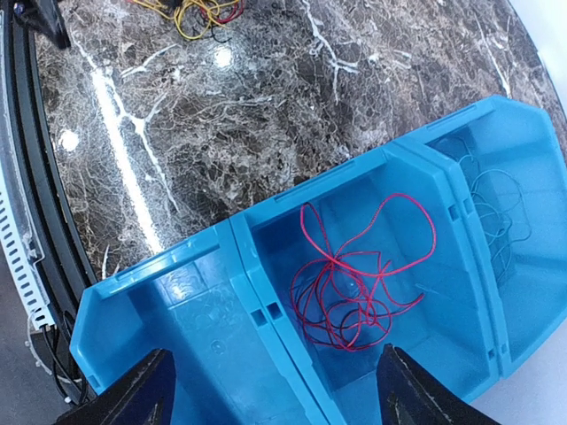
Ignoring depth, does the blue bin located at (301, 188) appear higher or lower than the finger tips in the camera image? Higher
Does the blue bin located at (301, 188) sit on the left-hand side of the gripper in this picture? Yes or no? No
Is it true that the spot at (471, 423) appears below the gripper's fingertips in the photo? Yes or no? Yes
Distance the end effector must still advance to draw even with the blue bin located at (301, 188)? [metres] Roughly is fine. 0.17 metres
